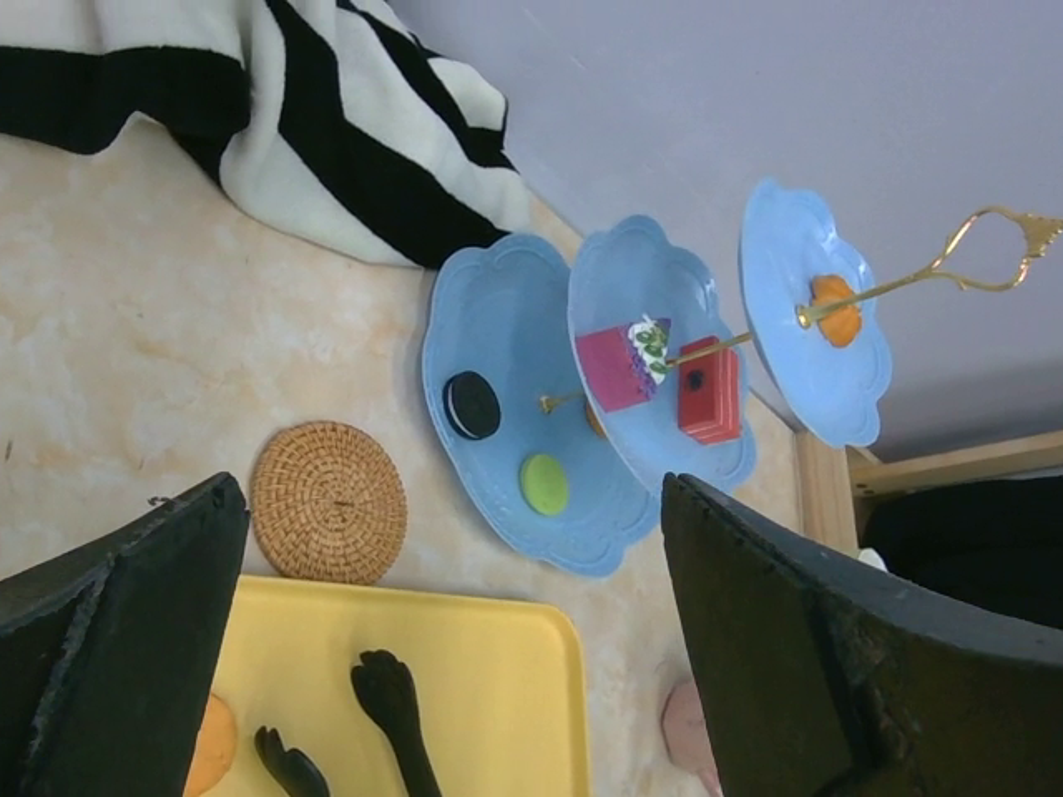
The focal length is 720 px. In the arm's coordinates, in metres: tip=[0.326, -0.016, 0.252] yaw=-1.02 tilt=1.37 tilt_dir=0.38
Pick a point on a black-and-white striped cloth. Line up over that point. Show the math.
Black-and-white striped cloth: at (339, 125)
Spot straight below the gripper: (114, 618)
Offset right in the picture ≈ 0.053 m
Offset up in the picture ≈ 0.276 m
Picture right, in the arm's axes = (cos(yaw), sin(yaw)) = (cos(-1.02), sin(-1.02)) = (0.523, -0.852)
Picture up, in the arm's axes = (-sin(yaw), cos(yaw)) = (0.852, 0.523)
Move = offset right * picture right + offset up * picture up = 0.053 * (0.523, -0.852) + 0.276 * (0.852, 0.523) = (0.263, 0.099) m
Target = tip + move = (0.326, -0.016) + (0.263, 0.099) = (0.589, 0.083) m
Length of the move = sqrt(0.263^2 + 0.099^2) = 0.281 m
Lined up before the move (within 0.02 m)? 0.281 >= 0.02, so no
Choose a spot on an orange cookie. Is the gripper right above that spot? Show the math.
Orange cookie: at (218, 738)
Spot straight below the gripper: (114, 618)
Offset right in the picture ≈ 0.050 m
Offset up in the picture ≈ -0.047 m
Picture right, in the arm's axes = (cos(yaw), sin(yaw)) = (cos(-1.02), sin(-1.02)) = (0.523, -0.852)
Picture up, in the arm's axes = (-sin(yaw), cos(yaw)) = (0.852, 0.523)
Move = offset right * picture right + offset up * picture up = 0.050 * (0.523, -0.852) + (-0.047) * (0.852, 0.523) = (-0.014, -0.067) m
Target = tip + move = (0.326, -0.016) + (-0.014, -0.067) = (0.312, -0.083) m
Length of the move = sqrt((-0.014)^2 + (-0.067)^2) = 0.068 m
Lined up (within 0.02 m)? 0.068 >= 0.02, so no
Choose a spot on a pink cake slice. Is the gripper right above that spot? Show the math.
Pink cake slice: at (623, 382)
Spot straight below the gripper: (114, 618)
Offset right in the picture ≈ 0.214 m
Offset up in the picture ≈ 0.136 m
Picture right, in the arm's axes = (cos(yaw), sin(yaw)) = (cos(-1.02), sin(-1.02)) = (0.523, -0.852)
Picture up, in the arm's axes = (-sin(yaw), cos(yaw)) = (0.852, 0.523)
Move = offset right * picture right + offset up * picture up = 0.214 * (0.523, -0.852) + 0.136 * (0.852, 0.523) = (0.228, -0.111) m
Target = tip + move = (0.326, -0.016) + (0.228, -0.111) = (0.554, -0.127) m
Length of the move = sqrt(0.228^2 + (-0.111)^2) = 0.254 m
Lined up (within 0.02 m)? 0.254 >= 0.02, so no
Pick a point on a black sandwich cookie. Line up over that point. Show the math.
Black sandwich cookie: at (472, 402)
Spot straight below the gripper: (114, 618)
Offset right in the picture ≈ 0.197 m
Offset up in the picture ≈ 0.158 m
Picture right, in the arm's axes = (cos(yaw), sin(yaw)) = (cos(-1.02), sin(-1.02)) = (0.523, -0.852)
Picture up, in the arm's axes = (-sin(yaw), cos(yaw)) = (0.852, 0.523)
Move = offset right * picture right + offset up * picture up = 0.197 * (0.523, -0.852) + 0.158 * (0.852, 0.523) = (0.238, -0.085) m
Target = tip + move = (0.326, -0.016) + (0.238, -0.085) = (0.564, -0.101) m
Length of the move = sqrt(0.238^2 + (-0.085)^2) = 0.253 m
Lined up before the move (within 0.02 m)? 0.253 >= 0.02, so no
